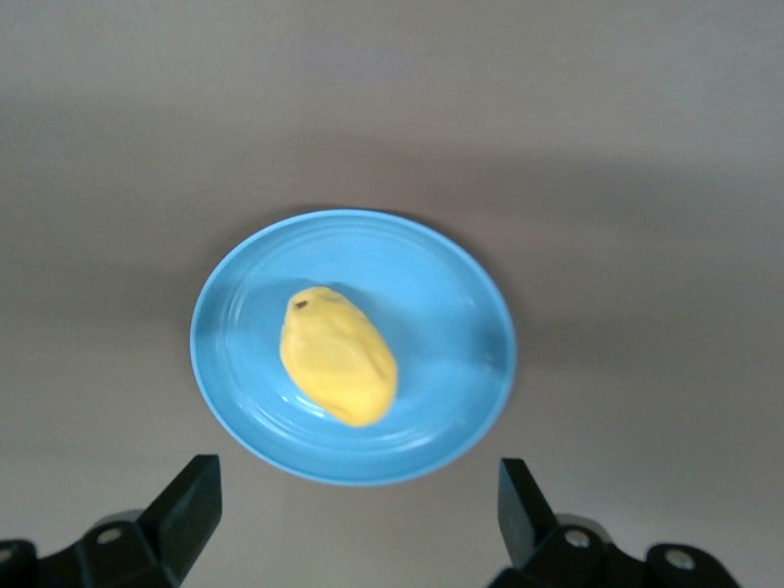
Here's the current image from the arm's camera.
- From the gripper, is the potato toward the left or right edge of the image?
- Left
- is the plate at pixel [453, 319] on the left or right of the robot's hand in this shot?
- Right
